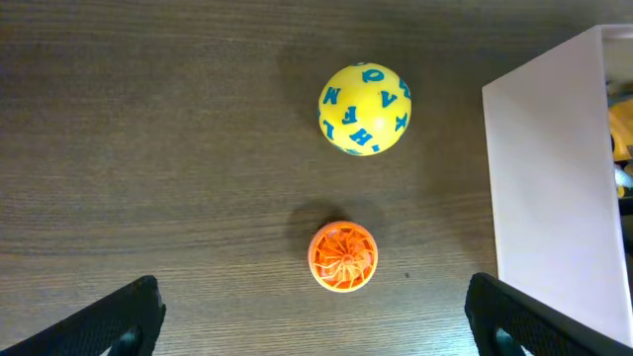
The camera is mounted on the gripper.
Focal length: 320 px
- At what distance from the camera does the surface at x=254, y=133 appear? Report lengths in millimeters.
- approx. 259 mm
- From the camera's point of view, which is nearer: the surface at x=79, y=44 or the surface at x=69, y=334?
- the surface at x=69, y=334
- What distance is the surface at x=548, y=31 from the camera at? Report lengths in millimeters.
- approx. 297 mm
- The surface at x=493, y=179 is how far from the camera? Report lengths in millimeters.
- approx. 278 mm
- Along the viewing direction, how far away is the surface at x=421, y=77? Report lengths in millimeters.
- approx. 279 mm
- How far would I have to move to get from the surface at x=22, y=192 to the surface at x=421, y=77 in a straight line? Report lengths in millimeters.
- approx. 328 mm
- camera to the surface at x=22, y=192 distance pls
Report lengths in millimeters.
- approx. 236 mm
